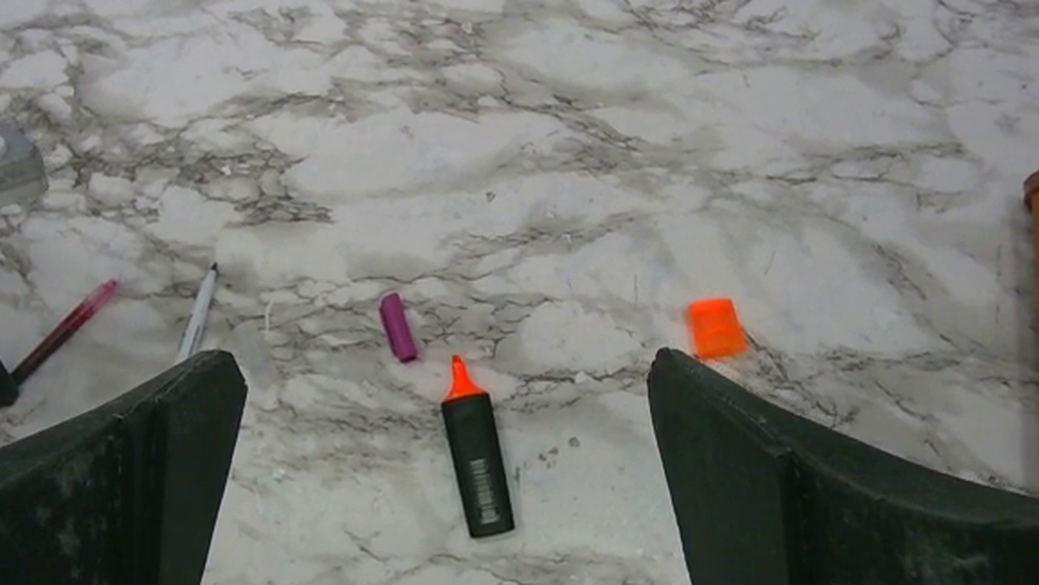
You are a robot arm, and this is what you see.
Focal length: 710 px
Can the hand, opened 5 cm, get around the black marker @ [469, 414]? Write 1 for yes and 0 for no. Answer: 1
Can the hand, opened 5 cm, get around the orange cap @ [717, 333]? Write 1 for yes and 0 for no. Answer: 1
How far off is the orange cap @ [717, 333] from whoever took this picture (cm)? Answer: 39.5 cm.
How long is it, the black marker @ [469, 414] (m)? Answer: 0.099 m.
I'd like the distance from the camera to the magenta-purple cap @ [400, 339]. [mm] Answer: 413 mm.
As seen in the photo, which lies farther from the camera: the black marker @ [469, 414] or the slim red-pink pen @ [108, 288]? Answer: The slim red-pink pen.
